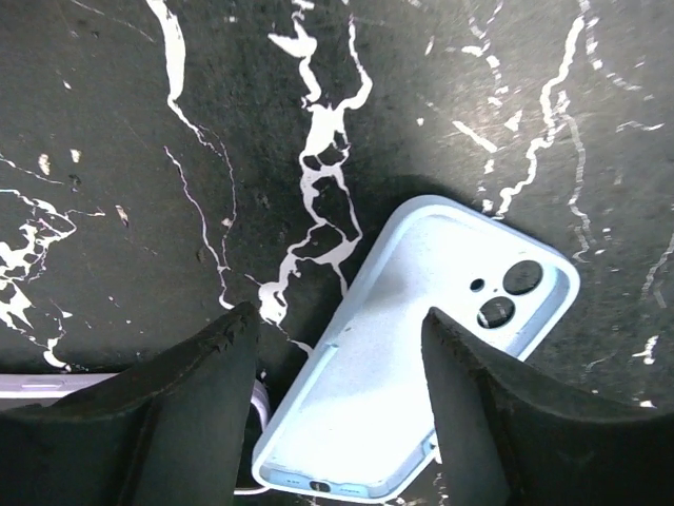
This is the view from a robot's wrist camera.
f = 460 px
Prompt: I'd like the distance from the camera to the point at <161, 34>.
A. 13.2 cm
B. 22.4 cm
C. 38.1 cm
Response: A

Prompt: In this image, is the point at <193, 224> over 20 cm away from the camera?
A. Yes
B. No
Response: B

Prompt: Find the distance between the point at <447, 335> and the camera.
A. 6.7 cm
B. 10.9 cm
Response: B

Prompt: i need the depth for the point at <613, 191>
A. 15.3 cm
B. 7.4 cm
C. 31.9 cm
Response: A

